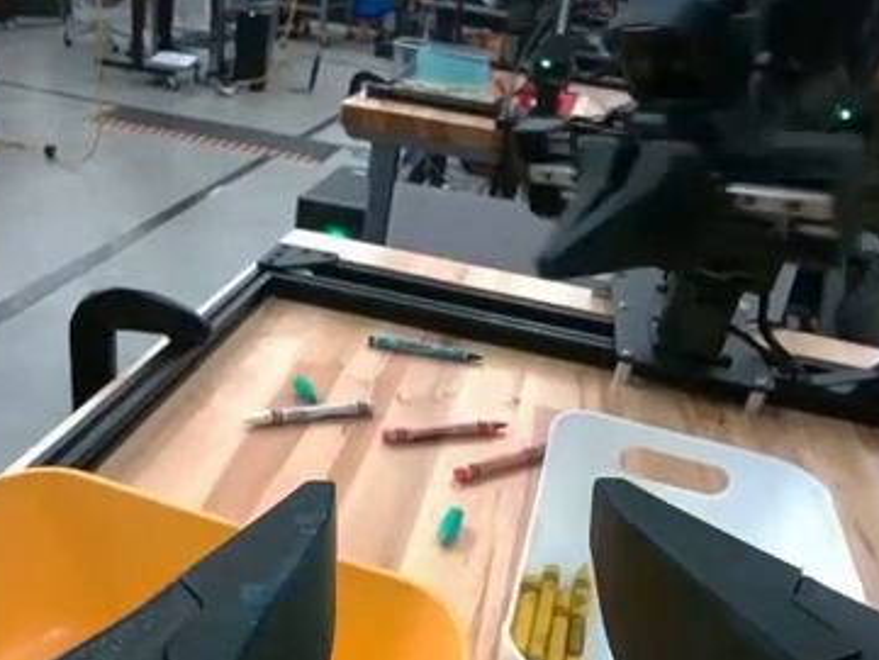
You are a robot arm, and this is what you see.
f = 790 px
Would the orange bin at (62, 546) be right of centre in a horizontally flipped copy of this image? Yes.
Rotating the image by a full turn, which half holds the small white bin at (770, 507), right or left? Right.
